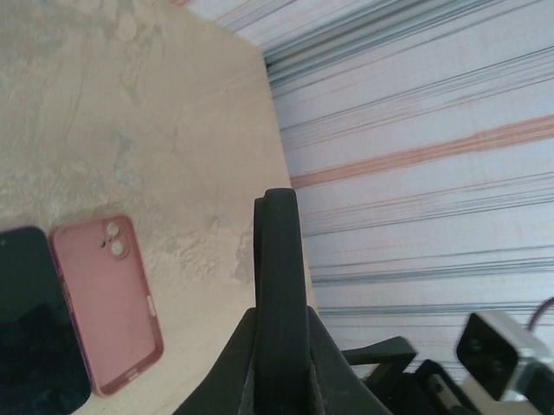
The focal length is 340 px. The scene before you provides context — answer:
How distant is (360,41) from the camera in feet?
2.068

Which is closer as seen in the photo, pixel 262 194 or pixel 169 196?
pixel 169 196

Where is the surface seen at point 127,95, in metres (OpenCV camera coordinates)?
(-0.156, -0.117, 0.358)

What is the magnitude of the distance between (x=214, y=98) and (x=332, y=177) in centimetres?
31.2

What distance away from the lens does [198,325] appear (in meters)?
0.393

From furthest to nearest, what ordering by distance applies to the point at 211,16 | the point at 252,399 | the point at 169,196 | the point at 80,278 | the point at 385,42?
the point at 385,42 > the point at 211,16 > the point at 169,196 > the point at 80,278 > the point at 252,399

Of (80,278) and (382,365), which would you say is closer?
(382,365)

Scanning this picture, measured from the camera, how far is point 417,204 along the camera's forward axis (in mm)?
638

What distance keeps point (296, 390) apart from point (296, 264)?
0.026 m

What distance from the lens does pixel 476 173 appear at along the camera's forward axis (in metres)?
0.586

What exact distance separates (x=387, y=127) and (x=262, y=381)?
642 millimetres

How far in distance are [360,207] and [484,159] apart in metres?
0.232

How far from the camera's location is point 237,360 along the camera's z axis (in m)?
0.067

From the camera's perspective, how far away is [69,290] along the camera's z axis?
0.274 meters

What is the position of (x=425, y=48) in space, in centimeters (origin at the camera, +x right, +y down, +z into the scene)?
(26.9, -27.7, 59.1)

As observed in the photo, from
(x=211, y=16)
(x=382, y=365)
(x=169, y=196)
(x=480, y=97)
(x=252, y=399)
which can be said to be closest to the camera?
(x=252, y=399)

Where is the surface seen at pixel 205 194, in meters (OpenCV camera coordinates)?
(-0.089, -0.015, 0.443)

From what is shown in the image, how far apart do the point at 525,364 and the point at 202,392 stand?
21.4 centimetres

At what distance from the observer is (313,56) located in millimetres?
671

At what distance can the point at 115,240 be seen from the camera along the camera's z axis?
1.044 feet

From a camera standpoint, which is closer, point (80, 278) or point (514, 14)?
point (80, 278)

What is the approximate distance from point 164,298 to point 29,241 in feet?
0.481

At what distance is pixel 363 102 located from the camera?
65.2 centimetres
